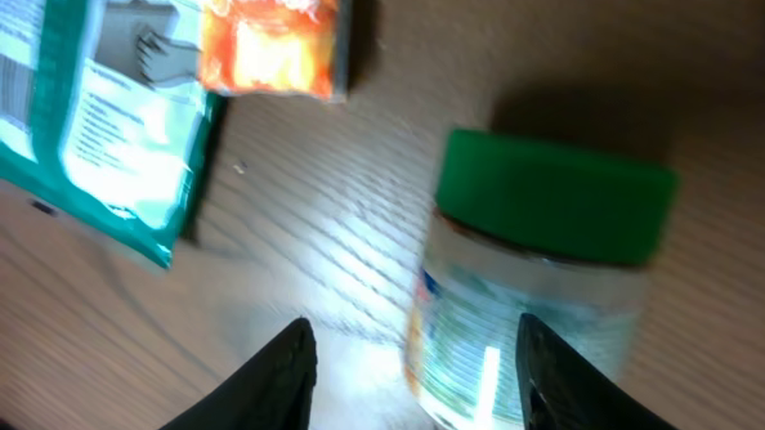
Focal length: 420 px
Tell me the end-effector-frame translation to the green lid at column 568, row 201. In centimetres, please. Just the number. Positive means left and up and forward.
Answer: -3.9, 2.9, 2.0
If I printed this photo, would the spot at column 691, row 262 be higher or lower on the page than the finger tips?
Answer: higher
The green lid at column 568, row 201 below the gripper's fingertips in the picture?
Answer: no
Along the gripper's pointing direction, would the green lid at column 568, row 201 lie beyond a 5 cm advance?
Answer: no
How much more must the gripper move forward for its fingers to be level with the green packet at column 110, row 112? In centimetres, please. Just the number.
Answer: 11.0
